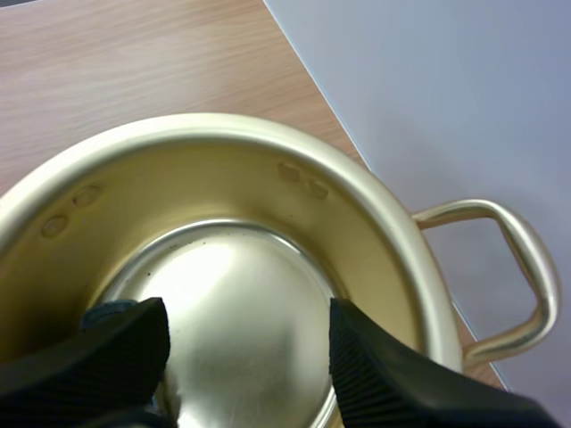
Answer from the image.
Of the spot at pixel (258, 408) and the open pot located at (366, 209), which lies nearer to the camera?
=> open pot located at (366, 209)
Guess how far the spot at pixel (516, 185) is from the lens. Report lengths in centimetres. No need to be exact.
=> 12
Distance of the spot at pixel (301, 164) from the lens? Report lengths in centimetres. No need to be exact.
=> 13
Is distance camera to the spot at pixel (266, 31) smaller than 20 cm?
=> Nope
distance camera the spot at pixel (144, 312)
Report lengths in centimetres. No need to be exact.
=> 10
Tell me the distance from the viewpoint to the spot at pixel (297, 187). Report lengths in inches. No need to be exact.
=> 6
